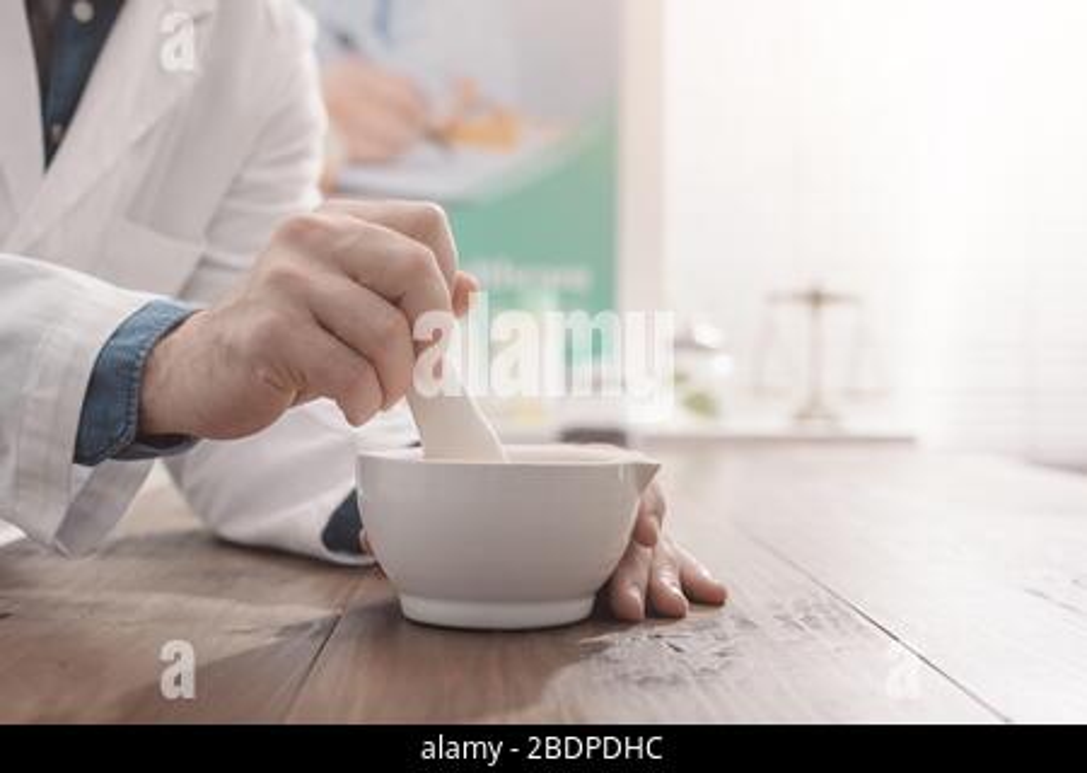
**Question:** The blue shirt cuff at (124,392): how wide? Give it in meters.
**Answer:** Approx. 0.066 meters.

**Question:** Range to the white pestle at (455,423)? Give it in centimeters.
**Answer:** Approx. 116.4 centimeters.

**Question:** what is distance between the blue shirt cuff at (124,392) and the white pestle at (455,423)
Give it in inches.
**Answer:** Approx. 7.2 inches.

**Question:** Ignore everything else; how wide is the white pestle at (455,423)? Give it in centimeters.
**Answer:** Approx. 4.0 centimeters.

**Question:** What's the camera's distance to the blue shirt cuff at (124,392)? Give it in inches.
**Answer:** Approx. 45.3 inches.

